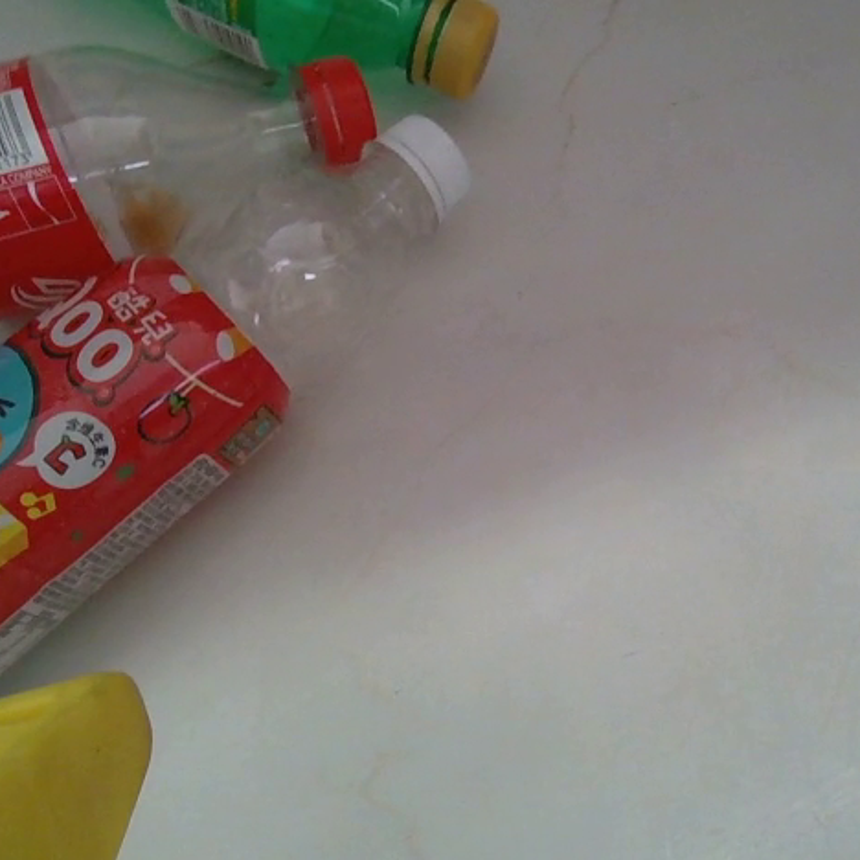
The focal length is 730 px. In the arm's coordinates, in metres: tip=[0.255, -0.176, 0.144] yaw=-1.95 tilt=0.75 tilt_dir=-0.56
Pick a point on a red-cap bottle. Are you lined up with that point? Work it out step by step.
Red-cap bottle: at (35, 166)
Going straight down, the gripper lands at: (438, 676)
Error right in the image: about -0.104 m
Error up in the image: about 0.121 m
Image right, in the arm's axes = (cos(yaw), sin(yaw)) = (cos(-1.95), sin(-1.95)) = (-0.370, -0.929)
Image up, in the arm's axes = (-sin(yaw), cos(yaw)) = (0.929, -0.370)
Move = error right * image right + error up * image up = -0.104 * (-0.370, -0.929) + 0.121 * (0.929, -0.370) = (0.151, 0.052) m
Goal = tip + move = (0.255, -0.176) + (0.151, 0.052) = (0.406, -0.124) m
Length of the move = sqrt(0.151^2 + 0.052^2) = 0.160 m
Lined up (within 0.02 m)? 0.160 >= 0.02, so no
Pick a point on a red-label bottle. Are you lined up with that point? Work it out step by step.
Red-label bottle: at (81, 469)
Going straight down, the gripper lands at: (438, 676)
Error right in the image: about -0.084 m
Error up in the image: about 0.047 m
Image right, in the arm's axes = (cos(yaw), sin(yaw)) = (cos(-1.95), sin(-1.95)) = (-0.370, -0.929)
Image up, in the arm's axes = (-sin(yaw), cos(yaw)) = (0.929, -0.370)
Move = error right * image right + error up * image up = -0.084 * (-0.370, -0.929) + 0.047 * (0.929, -0.370) = (0.075, 0.061) m
Goal = tip + move = (0.255, -0.176) + (0.075, 0.061) = (0.330, -0.115) m
Length of the move = sqrt(0.075^2 + 0.061^2) = 0.097 m
Lined up (within 0.02 m)? 0.097 >= 0.02, so no
